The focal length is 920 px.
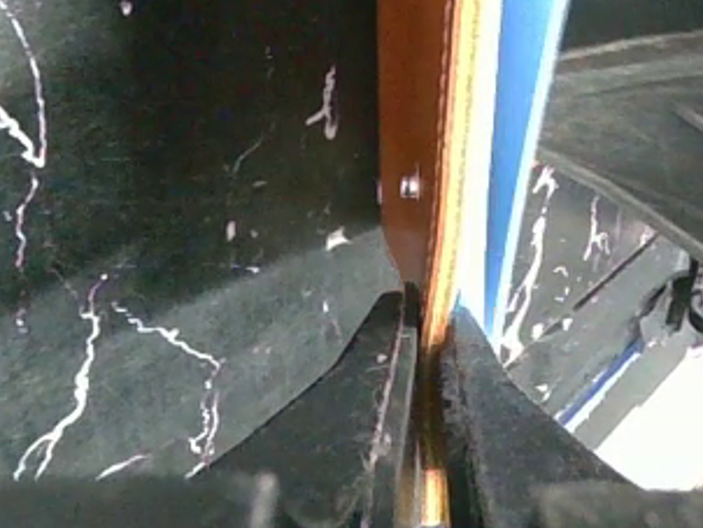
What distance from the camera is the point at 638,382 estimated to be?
18.62 inches

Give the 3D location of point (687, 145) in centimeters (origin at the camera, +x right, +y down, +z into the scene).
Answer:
(6.2, -2.2, 16.3)

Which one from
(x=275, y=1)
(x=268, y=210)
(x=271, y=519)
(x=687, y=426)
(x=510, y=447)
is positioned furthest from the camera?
(x=687, y=426)

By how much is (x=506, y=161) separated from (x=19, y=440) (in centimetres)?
9.6

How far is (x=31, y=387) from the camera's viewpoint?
0.159m

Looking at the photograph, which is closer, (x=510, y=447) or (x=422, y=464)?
(x=510, y=447)

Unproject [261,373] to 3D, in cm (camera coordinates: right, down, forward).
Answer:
(-1.9, 2.4, 20.8)

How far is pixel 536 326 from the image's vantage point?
32.7 centimetres

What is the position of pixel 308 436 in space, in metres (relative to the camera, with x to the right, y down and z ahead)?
(-0.004, 0.017, 0.091)

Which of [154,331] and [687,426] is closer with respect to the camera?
[154,331]

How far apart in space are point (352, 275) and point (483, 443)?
0.434 ft

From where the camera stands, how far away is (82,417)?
0.171 meters

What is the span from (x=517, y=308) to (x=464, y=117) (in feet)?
0.666

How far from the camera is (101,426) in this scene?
0.176 meters

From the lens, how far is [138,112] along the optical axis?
5.88 inches

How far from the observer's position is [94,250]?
0.511 feet

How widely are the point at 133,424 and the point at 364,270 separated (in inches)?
2.60

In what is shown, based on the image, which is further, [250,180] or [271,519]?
[250,180]

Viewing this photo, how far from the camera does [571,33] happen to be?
194 mm

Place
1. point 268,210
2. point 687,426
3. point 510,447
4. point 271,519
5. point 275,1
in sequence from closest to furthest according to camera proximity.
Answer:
1. point 271,519
2. point 510,447
3. point 275,1
4. point 268,210
5. point 687,426

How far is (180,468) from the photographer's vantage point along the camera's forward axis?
0.201 meters

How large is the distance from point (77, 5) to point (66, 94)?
13 millimetres

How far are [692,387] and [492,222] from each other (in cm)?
50.1
